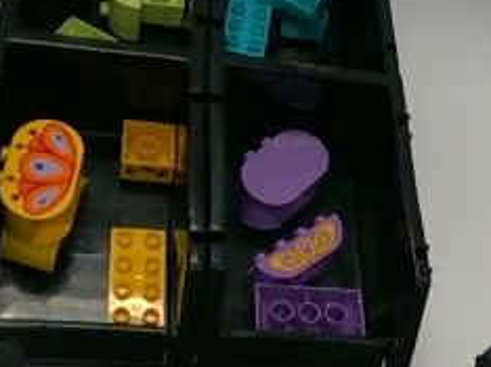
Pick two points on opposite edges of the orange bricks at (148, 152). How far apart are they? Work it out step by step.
True size: about 3.7 cm
Endpoints: (146, 181), (151, 123)
Size in pixels = sqrt((151 - 146)^2 + (181 - 123)^2) = 58 px
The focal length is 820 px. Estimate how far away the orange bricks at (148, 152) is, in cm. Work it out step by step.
Distance from the camera = focal length * true size / size in pixels = 820 * 3.7 / 58 = 52.3 cm
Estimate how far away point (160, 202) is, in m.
0.510
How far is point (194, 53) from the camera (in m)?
0.470
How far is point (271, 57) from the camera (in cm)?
58.9
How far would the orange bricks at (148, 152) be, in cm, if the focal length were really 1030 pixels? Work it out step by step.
Distance from the camera = focal length * true size / size in pixels = 1030 * 3.7 / 58 = 65.7 cm
